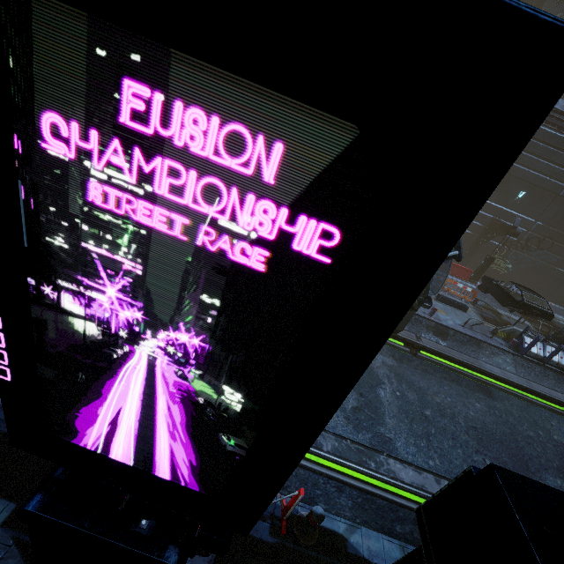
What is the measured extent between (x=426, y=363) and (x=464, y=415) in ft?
8.19

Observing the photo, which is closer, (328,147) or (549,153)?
(328,147)

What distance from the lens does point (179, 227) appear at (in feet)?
4.05

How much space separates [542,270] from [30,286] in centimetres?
3540

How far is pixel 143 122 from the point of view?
1.07 metres

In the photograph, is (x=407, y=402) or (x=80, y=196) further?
(x=407, y=402)

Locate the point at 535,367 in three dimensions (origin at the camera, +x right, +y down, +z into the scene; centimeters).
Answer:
(1280, 434, 1424)

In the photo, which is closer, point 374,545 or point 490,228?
point 374,545

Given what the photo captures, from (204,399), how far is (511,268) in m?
33.5

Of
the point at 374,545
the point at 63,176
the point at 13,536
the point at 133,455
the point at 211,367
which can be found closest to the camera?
the point at 63,176

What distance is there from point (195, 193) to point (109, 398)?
155cm

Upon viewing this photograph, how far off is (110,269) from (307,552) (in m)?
5.66

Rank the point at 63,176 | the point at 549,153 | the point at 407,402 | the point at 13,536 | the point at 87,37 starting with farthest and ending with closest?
the point at 549,153, the point at 407,402, the point at 13,536, the point at 63,176, the point at 87,37

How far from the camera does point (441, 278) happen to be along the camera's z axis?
17688 millimetres

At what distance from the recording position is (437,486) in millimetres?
6840

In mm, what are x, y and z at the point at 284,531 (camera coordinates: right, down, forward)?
(37, 4160, 4695)

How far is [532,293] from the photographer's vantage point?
16.0 m

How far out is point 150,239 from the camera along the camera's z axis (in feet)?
4.21

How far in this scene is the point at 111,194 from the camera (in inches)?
47.9

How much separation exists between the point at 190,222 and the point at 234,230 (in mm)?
197

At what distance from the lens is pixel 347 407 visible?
8914 millimetres

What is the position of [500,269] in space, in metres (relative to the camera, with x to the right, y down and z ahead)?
(20.79, -1.22, 26.88)

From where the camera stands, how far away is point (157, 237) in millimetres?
1272
